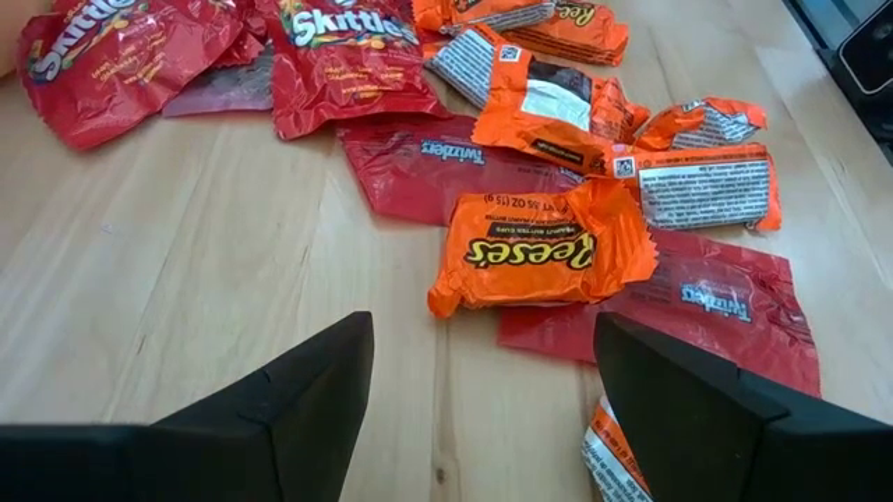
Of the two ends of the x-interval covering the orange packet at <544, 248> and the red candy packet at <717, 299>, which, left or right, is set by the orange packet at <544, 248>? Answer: left
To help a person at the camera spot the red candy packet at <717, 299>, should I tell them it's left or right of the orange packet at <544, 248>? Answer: right
